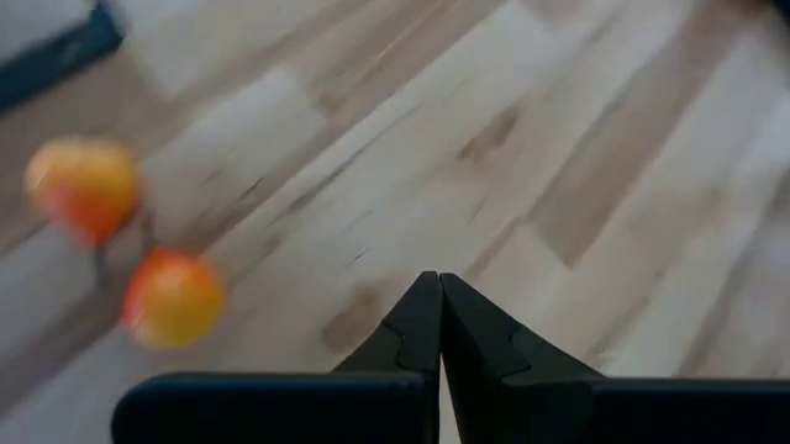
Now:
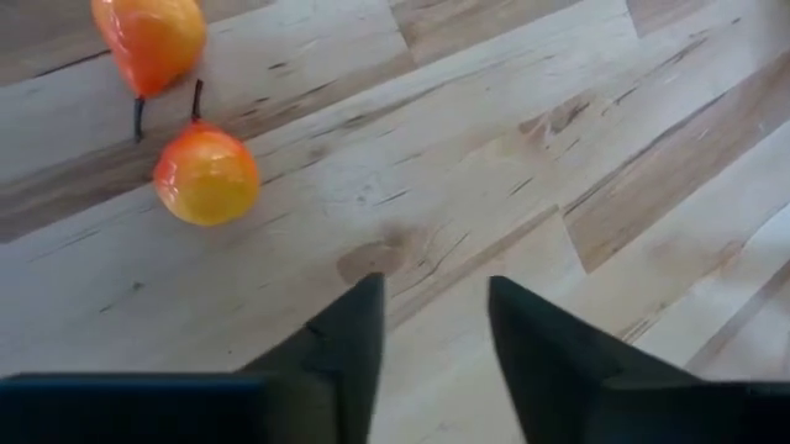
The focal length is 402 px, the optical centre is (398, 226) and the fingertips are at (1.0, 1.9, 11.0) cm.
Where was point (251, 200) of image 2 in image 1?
[219, 308]
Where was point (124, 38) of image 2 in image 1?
[65, 204]
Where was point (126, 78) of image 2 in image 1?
[78, 236]
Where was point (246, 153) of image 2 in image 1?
[200, 270]
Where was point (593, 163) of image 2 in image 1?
[543, 164]
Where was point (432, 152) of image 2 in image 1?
[382, 205]
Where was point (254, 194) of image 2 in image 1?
[222, 301]
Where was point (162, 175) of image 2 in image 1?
[130, 314]
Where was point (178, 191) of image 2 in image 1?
[148, 323]
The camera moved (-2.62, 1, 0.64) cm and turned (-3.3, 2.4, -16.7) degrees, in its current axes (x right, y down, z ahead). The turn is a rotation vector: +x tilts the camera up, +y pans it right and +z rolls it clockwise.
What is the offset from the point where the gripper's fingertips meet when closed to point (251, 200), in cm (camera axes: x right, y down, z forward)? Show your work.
In image 1: (219, 308)
Lens distortion: small
Corrected for the turn = (219, 308) rotated by (3.3, -2.4, 16.7) degrees = (187, 228)
Disparity in x = 187 − 251 = -64 px
Pixels from centre = 187 − 398 = -211 px
Depth = (focal length × move right − pixels from centre × move ahead) / disparity = (402 × (-2.62) − (-211) × 0.64) / (-64) = (-1053.24 − (-135.04)) / (-64) = -918.2 / (-64) = 14.3 cm
Right of the camera = (x − centre x) × depth / focal length = (251 − 398) × 14.3 / 402 = -5.2 cm
Down from the camera = (y − centre y) × depth / focal length = (200 − 226) × 14.3 / 402 = -0.9 cm
Offset = (right, down, depth) − fingertips = (-5.2, -0.9, 14.3) − (1.0, 1.9, 11.0) = (-6.2, -2.8, 3.3) cm
Between the fingers? no
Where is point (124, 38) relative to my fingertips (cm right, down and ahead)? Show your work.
In image 1: (65, 204)
Lens distortion: small
Corrected for the turn = (65, 204) rotated by (3.3, -2.4, 16.7) degrees = (57, 78)
Disparity in x = 57 − 124 = -67 px
Pixels from centre = 57 − 398 = -341 px
Depth = (focal length × move right − pixels from centre × move ahead) / disparity = (402 × (-2.62) − (-341) × 0.64) / (-67) = (-1053.24 − (-218.24)) / (-67) = -835 / (-67) = 12.5 cm
Right of the camera ≈ -8.7 cm
Down from the camera ≈ -5.9 cm
Offset = (right, down, depth) − fingertips = (-8.7, -5.9, 12.5) − (1.0, 1.9, 11.0) = (-9.7, -7.8, 1.5) cm
Between the fingers? no
